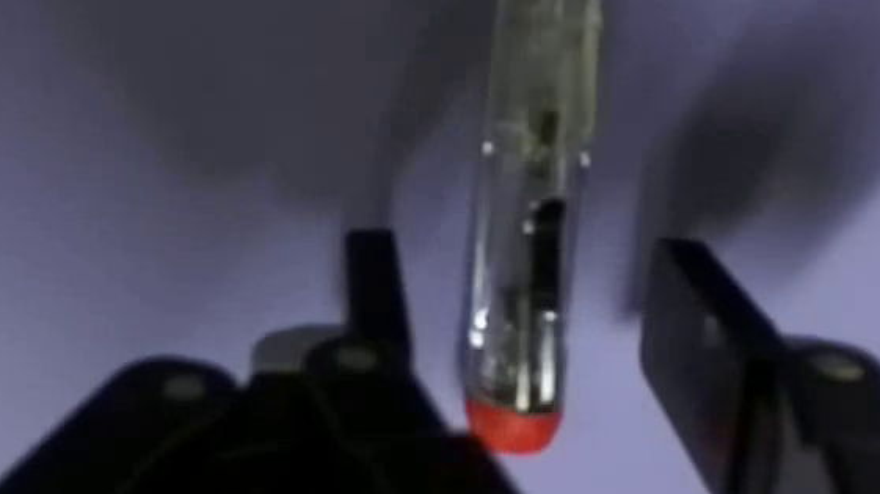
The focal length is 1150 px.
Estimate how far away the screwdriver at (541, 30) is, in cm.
17.0
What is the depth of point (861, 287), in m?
0.18
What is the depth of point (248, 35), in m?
0.17
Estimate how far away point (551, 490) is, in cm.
19.5
